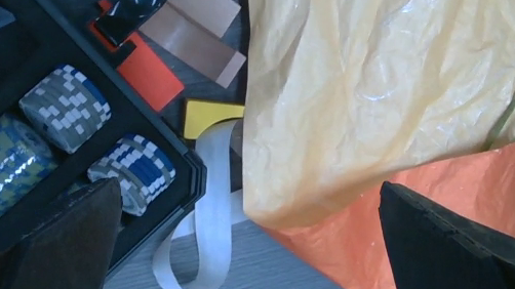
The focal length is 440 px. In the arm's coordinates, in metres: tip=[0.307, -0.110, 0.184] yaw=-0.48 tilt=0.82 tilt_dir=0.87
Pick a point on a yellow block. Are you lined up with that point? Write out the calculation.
Yellow block: pixel (206, 114)
Where the gripper would land if lowered straight down: (198, 141)
Error right in the picture ≈ 0.005 m
Error up in the picture ≈ 0.018 m
Picture right, in the arm's axes = (cos(yaw), sin(yaw)) = (cos(-0.48), sin(-0.48)) = (0.887, -0.462)
Picture up, in the arm's axes = (-sin(yaw), cos(yaw)) = (0.462, 0.887)
Move = error right * picture right + error up * picture up = 0.005 * (0.887, -0.462) + 0.018 * (0.462, 0.887) = (0.013, 0.014) m
Goal = tip + move = (0.307, -0.110) + (0.013, 0.014) = (0.320, -0.096) m
Distance to move = sqrt(0.013^2 + 0.014^2) = 0.019 m
Lined up (within 0.02 m)? 0.019 < 0.02, so yes
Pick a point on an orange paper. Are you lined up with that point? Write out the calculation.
Orange paper: pixel (475, 183)
Where the gripper would land if lowered straight down: (198, 141)
Error right in the picture ≈ 0.220 m
Error up in the picture ≈ -0.040 m
Picture right, in the arm's axes = (cos(yaw), sin(yaw)) = (cos(-0.48), sin(-0.48)) = (0.887, -0.462)
Picture up, in the arm's axes = (-sin(yaw), cos(yaw)) = (0.462, 0.887)
Move = error right * picture right + error up * picture up = 0.220 * (0.887, -0.462) + (-0.040) * (0.462, 0.887) = (0.177, -0.137) m
Goal = tip + move = (0.307, -0.110) + (0.177, -0.137) = (0.484, -0.247) m
Distance to move = sqrt(0.177^2 + (-0.137)^2) = 0.224 m
Lined up (within 0.02 m)? 0.224 >= 0.02, so no
